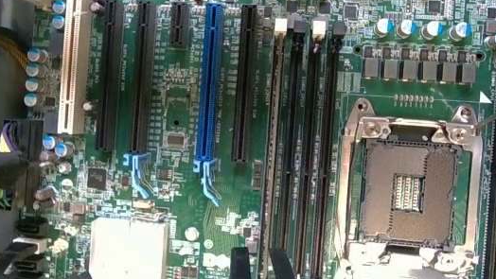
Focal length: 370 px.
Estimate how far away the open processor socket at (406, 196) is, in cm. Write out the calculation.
Physical span ≈ 7.8 cm
Endpoints: (337, 192), (478, 201)
Span in pixels = √((478 − 337)² + (201 − 192)²) = 141 px
Depth = focal length × physical span ÷ span in pixels = 370 × 7.8 ÷ 141 = 20.5 cm
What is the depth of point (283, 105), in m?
0.217
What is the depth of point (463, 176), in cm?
20.8
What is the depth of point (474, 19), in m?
0.207
